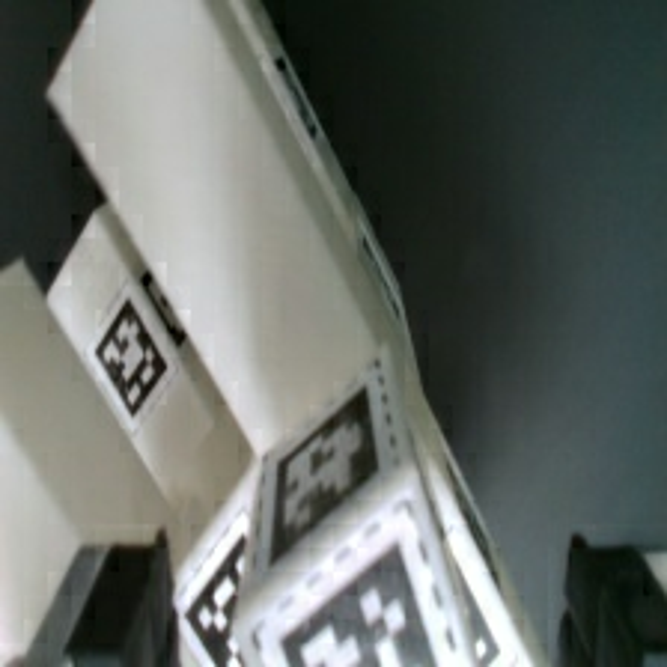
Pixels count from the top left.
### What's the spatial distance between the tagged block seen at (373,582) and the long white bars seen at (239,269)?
Approx. 4.7 centimetres.

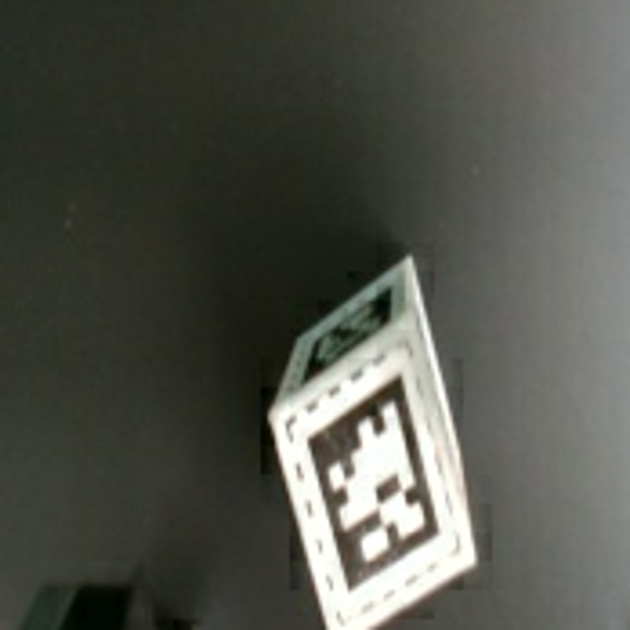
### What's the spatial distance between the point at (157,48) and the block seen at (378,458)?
Approx. 7.4 centimetres.

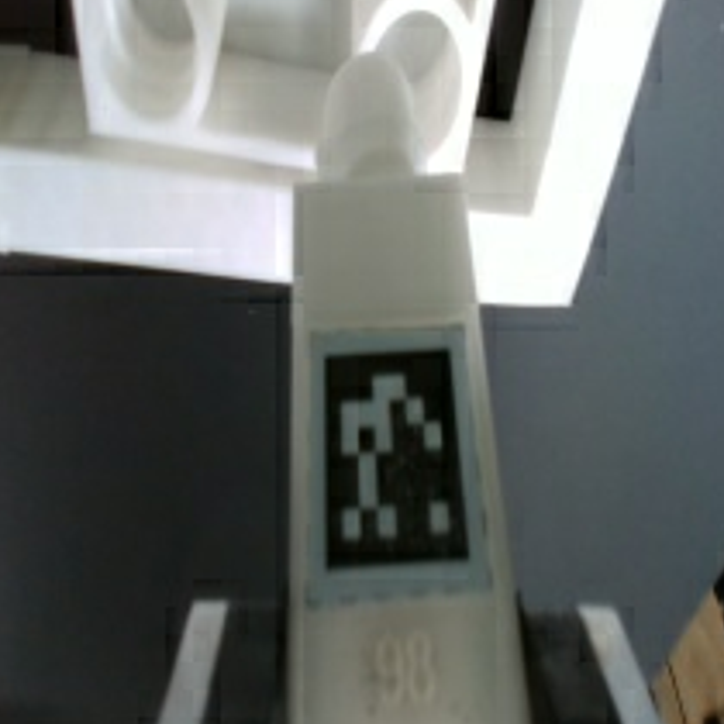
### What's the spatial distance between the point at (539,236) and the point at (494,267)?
Approx. 1.4 centimetres.

